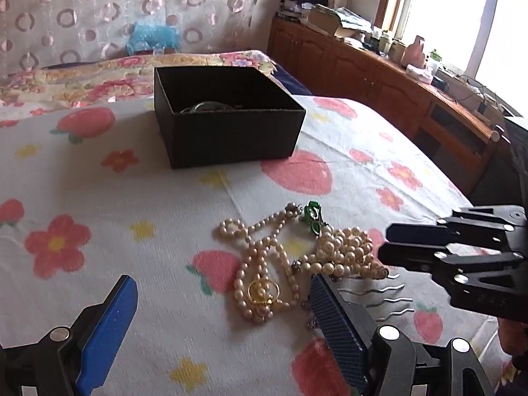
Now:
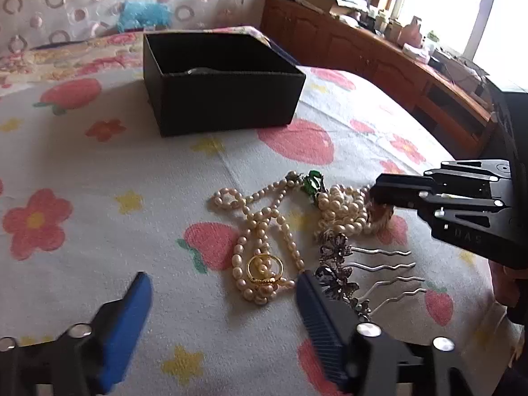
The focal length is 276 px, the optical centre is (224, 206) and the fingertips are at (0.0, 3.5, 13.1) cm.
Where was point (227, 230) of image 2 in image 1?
[231, 257]
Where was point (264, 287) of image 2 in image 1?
[262, 308]
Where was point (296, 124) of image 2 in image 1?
[297, 156]
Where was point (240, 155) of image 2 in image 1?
[243, 187]
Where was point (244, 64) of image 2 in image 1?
[249, 97]
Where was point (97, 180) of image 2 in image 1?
[114, 208]
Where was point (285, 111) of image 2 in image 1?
[286, 144]
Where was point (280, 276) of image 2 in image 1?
[277, 298]
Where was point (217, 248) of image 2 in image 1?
[221, 273]
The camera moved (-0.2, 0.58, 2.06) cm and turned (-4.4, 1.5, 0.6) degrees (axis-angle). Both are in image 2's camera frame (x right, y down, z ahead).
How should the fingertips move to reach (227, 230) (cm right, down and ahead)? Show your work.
Same point in image 1: (231, 257)
Lens distortion: small
Corrected for the turn = (231, 257) rotated by (4.4, -1.5, -0.6) degrees = (224, 235)
Shift in y = 235 − 230 = 5 px, too small to triangulate
Depth ≈ 17.0 cm
Right of the camera = (x − centre x) × depth ÷ focal length = (227 − 224) × 17.0 ÷ 276 = 0.2 cm
Down from the camera = (y − centre y) × depth ÷ focal length = (230 − 206) × 17.0 ÷ 276 = 1.5 cm
Offset = (right, down, depth) − fingertips = (0.2, 1.5, 17.0) − (0.0, 3.5, 13.1) = (0.2, -2.0, 3.9) cm
Between the fingers? no
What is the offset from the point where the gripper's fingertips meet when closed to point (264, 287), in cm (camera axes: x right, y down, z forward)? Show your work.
Same point in image 1: (262, 308)
Lens distortion: small
Corrected for the turn = (262, 308) rotated by (4.4, -1.5, -0.6) degrees = (255, 284)
Shift in x = 255 − 264 = -9 px, too small to triangulate
Depth ≈ 14.1 cm
Right of the camera ≈ 2.1 cm
Down from the camera ≈ 4.3 cm
Offset = (right, down, depth) − fingertips = (2.1, 4.3, 14.1) − (0.0, 3.5, 13.1) = (2.1, 0.8, 1.0) cm
Between the fingers? maybe
